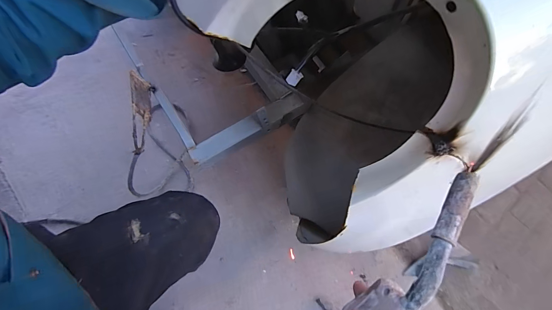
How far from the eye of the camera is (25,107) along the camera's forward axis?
100.0 cm

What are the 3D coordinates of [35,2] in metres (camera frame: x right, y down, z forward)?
(-0.237, -0.151, 0.286)

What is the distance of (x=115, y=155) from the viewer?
3.286 feet

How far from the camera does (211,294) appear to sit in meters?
0.833

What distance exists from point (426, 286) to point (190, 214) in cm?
48.9

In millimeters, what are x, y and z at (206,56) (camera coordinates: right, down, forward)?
(-303, -429, 1257)

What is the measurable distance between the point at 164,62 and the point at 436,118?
118.0cm

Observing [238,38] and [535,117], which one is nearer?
[238,38]

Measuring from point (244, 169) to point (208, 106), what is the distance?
0.322m

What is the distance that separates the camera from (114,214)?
1.959 feet

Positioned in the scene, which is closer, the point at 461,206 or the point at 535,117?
the point at 461,206

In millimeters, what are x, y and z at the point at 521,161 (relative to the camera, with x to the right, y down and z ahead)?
(360, 9, 426)

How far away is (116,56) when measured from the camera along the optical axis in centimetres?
122.2

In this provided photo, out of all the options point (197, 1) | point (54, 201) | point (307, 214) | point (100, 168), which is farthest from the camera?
point (100, 168)

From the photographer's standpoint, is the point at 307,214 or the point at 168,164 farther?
the point at 168,164

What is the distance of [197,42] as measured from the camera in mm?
1273

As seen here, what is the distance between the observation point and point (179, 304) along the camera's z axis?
0.808 meters

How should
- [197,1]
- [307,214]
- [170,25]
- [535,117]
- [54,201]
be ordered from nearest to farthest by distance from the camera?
[197,1], [535,117], [307,214], [54,201], [170,25]

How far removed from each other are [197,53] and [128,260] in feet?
3.203

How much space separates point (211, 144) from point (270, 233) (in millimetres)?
479

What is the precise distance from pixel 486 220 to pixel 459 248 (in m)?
0.155

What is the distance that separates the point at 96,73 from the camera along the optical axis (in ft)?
3.795

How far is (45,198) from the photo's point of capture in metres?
0.869
